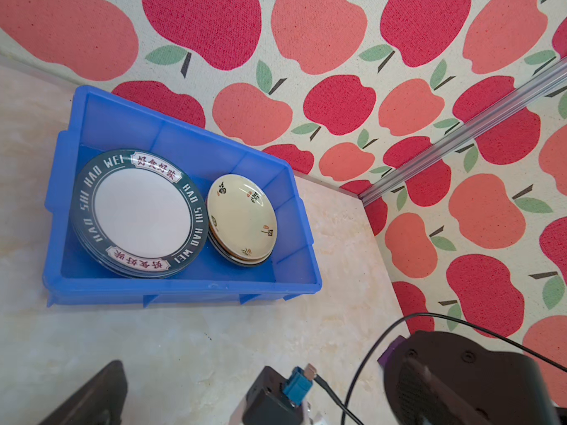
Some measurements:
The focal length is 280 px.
**Could you check if the plastic bin @ <110, 123> is to the left or right of the cream plate @ <242, 218> in this image?**
left

**To get to the cream plate @ <242, 218>, what vertical direction in the photo does the plastic bin @ <110, 123> need to move in?**
down

**Looking at this image, if the gripper moves 20 inches forward, will the fingertips stop short of the plastic bin @ <110, 123>? Return a boolean.**
False

